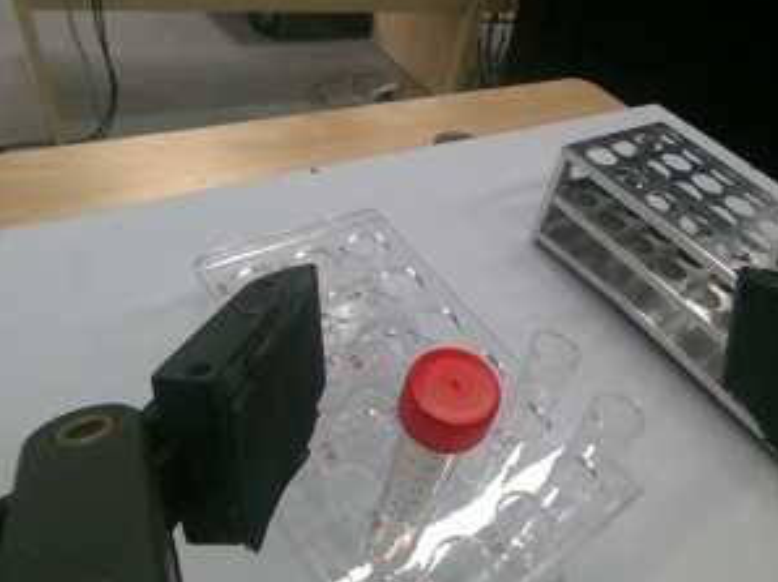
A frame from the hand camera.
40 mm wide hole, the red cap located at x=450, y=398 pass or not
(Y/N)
Y
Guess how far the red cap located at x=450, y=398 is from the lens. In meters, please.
0.118 m
